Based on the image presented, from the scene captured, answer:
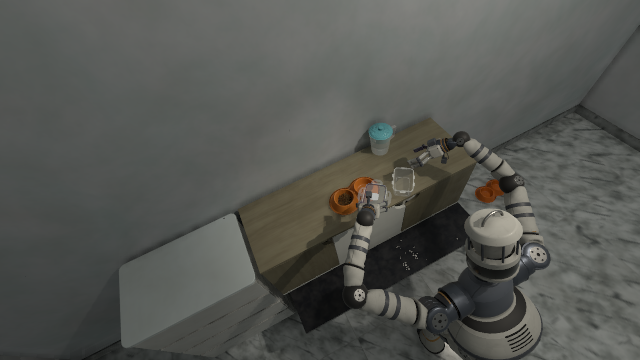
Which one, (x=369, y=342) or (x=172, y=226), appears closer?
(x=172, y=226)

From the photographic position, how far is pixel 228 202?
1.461 metres

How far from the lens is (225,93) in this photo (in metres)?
1.026

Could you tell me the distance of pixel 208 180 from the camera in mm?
1293

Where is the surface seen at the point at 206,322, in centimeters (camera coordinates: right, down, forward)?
(-55.5, 69.6, 139.4)

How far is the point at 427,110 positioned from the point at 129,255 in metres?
1.764

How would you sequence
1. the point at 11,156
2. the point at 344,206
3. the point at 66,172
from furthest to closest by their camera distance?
the point at 344,206 > the point at 66,172 > the point at 11,156

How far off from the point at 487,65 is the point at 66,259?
2298 millimetres

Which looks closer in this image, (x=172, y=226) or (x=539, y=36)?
(x=172, y=226)

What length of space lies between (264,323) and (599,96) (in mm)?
3234

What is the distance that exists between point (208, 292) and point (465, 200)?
2.004m

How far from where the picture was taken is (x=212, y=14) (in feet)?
2.729

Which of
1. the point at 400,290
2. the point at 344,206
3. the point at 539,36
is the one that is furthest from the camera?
the point at 400,290

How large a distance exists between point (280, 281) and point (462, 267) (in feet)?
4.409

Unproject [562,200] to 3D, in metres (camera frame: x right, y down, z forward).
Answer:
(1.868, 0.158, 2.199)

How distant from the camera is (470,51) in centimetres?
143.9

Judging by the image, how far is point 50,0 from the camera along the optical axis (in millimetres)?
668

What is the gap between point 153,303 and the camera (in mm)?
1281

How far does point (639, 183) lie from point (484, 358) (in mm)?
2296

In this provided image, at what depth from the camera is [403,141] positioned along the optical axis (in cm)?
160.1

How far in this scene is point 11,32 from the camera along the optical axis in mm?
678

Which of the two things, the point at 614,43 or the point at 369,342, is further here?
the point at 614,43

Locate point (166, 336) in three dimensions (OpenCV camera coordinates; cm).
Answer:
(-70.3, 71.7, 130.8)
